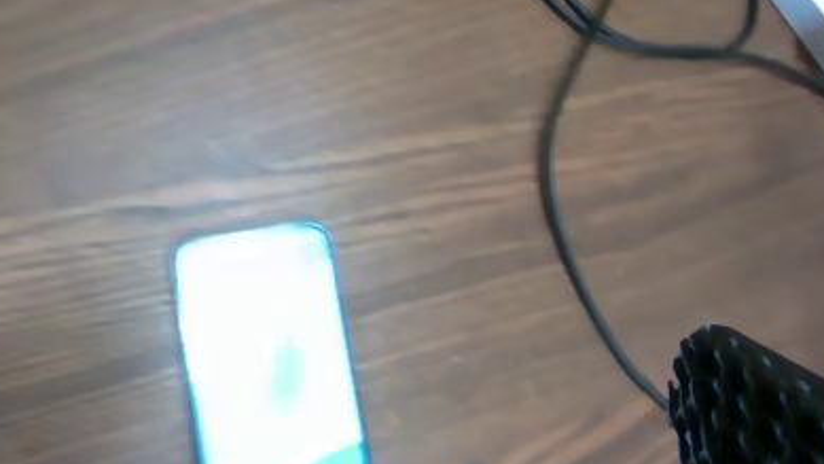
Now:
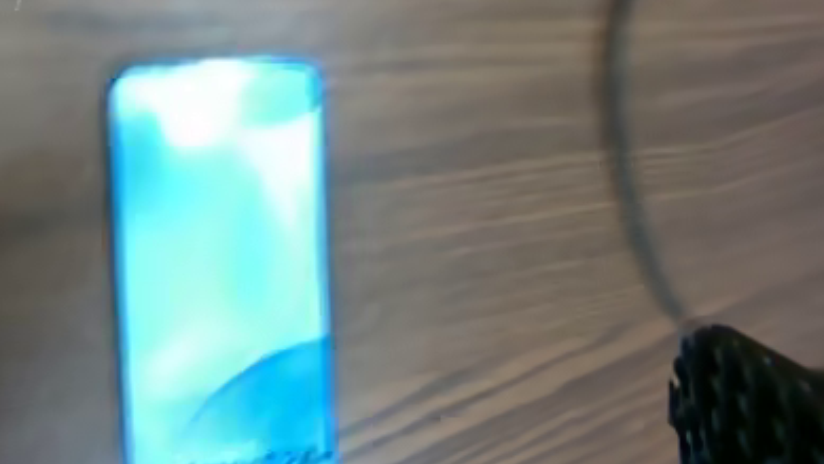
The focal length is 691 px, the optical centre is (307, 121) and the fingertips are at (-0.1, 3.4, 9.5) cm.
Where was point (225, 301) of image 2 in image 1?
[278, 417]
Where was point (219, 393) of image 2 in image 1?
out of view
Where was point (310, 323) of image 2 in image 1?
[349, 429]
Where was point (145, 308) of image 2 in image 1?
[216, 429]
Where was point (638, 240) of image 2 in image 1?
[601, 334]
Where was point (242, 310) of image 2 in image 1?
[292, 423]
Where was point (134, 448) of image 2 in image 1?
out of view
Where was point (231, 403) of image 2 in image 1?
out of view
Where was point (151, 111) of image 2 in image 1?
[205, 273]
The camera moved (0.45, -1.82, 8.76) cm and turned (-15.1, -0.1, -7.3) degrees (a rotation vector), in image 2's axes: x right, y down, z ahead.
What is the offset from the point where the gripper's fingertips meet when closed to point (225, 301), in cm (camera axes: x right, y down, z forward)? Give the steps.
Same point in image 1: (278, 417)
Lens distortion: small
Corrected for the turn = (278, 417) rotated by (15.1, 0.1, 7.3) degrees = (258, 214)
Parallax in y = 214 − 301 = -87 px
Pixels from centre = 214 − 121 = 93 px
Depth = (focal length × move down − pixels from centre × move ahead) ÷ parallax = (691 × (-1.82) − 93 × 8.76) ÷ (-87) = (-1257.62 − 814.68) ÷ (-87) = -2072.3 ÷ (-87) = 23.8 cm
Right of the camera = (x − centre x) × depth ÷ focal length = (225 − 307) × 23.8 ÷ 691 = -2.8 cm
Down from the camera = (y − centre y) × depth ÷ focal length = (301 − 121) × 23.8 ÷ 691 = 6.2 cm
From the fingertips = (right, down, depth) − fingertips = (-2.8, 6.2, 23.8) − (-0.1, 3.4, 9.5) = (-2.7, 2.8, 14.3) cm
Between the fingers? no
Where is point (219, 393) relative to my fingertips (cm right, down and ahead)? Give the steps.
Same point in image 1: out of view, so can't triangulate
Depth ≈ 24.3 cm
Right of the camera = (x − centre x) × depth ÷ focal length = (219 − 307) × 24.3 ÷ 691 = -3.1 cm
Down from the camera = (y − centre y) × depth ÷ focal length = (393 − 121) × 24.3 ÷ 691 = 9.6 cm
From the fingertips = (right, down, depth) − fingertips = (-3.1, 9.6, 24.3) − (-0.1, 3.4, 9.5) = (-3.0, 6.2, 14.8) cm
Between the fingers? no
